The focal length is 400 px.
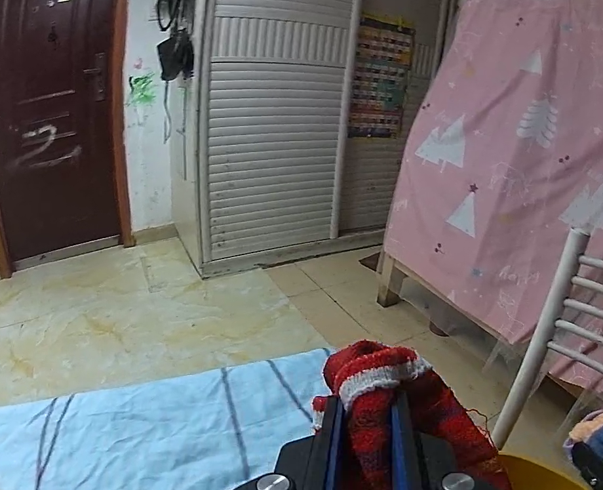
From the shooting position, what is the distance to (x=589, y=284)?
0.460 meters

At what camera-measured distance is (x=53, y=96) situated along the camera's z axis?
71.66 inches

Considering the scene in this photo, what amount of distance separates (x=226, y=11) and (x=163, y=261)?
131.9 cm

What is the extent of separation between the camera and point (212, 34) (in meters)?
1.522

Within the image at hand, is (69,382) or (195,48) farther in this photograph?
(195,48)

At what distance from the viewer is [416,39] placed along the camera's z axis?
2.011m

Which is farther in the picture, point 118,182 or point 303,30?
point 118,182

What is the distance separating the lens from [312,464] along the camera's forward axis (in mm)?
78

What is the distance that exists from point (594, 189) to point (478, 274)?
0.506 metres

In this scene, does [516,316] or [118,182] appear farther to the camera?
[118,182]

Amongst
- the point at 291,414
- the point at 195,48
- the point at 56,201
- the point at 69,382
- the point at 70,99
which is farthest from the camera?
the point at 56,201

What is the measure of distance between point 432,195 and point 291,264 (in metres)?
0.924

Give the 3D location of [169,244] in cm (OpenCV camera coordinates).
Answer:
(-79.6, -2.3, 233.9)

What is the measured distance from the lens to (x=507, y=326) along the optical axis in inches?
47.19

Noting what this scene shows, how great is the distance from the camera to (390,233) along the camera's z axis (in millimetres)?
1669

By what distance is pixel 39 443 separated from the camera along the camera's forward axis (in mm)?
244

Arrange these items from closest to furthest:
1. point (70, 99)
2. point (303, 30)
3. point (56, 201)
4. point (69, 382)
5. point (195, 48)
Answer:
1. point (69, 382)
2. point (195, 48)
3. point (303, 30)
4. point (70, 99)
5. point (56, 201)

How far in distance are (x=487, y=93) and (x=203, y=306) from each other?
4.764 feet

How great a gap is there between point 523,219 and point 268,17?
4.426 ft

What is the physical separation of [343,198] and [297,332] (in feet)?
2.988

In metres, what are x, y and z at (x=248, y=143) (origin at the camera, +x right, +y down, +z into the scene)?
(-0.253, -0.467, 1.813)

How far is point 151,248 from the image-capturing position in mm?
2286

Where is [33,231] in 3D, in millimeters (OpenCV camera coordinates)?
(-1610, -146, 2027)
